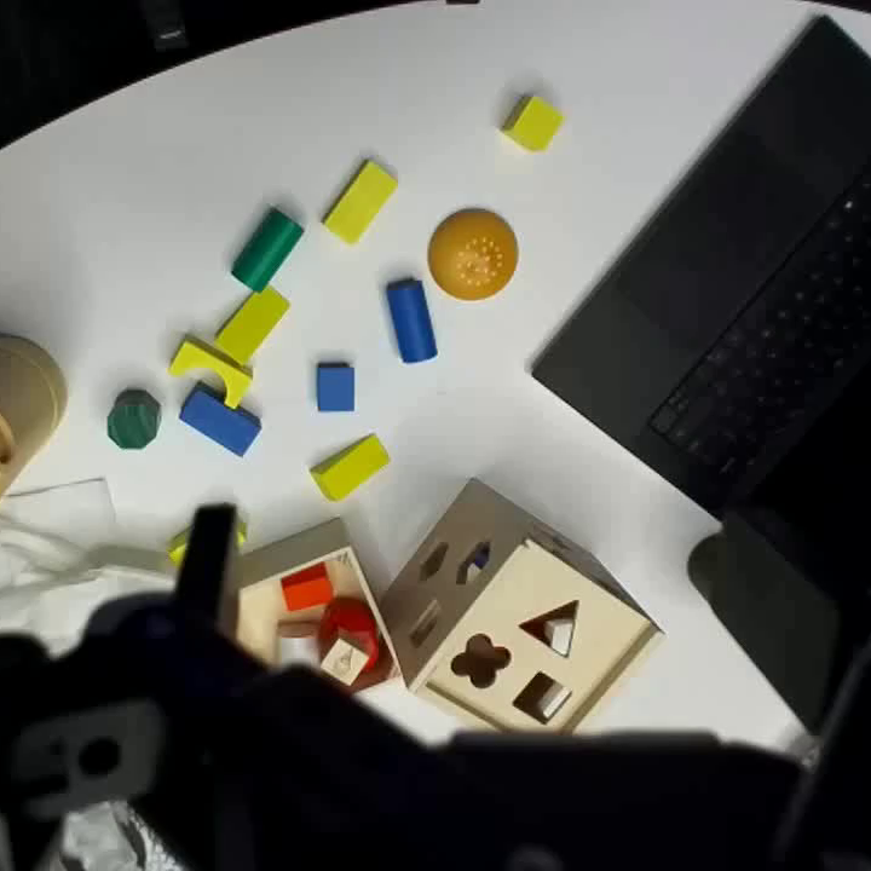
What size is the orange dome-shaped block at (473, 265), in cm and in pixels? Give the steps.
Real size ≈ 7.0 cm
Endpoints: (473, 208), (473, 299)
Size in pixels = 299 − 208 = 91 px
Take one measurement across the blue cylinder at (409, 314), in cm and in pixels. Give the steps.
Real size ≈ 6.6 cm
Endpoints: (402, 279), (420, 361)
Size in pixels = √((420 − 402)² + (361 − 279)²) = 84 px
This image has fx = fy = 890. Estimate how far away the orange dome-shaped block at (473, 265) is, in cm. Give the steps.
Depth = focal length × real size / size in pixels = 890 × 7.0 / 91 = 68.5 cm
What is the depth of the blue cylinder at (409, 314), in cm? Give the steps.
Depth = focal length × real size / size in pixels = 890 × 6.6 / 84 = 69.9 cm
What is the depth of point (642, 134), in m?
0.69
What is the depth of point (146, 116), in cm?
66.6
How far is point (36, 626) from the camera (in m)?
0.74
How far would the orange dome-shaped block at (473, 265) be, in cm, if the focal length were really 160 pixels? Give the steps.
Depth = focal length × real size / size in pixels = 160 × 7.0 / 91 = 12.3 cm
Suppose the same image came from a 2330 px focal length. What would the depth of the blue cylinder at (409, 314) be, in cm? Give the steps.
Depth = focal length × real size / size in pixels = 2330 × 6.6 / 84 = 183.1 cm
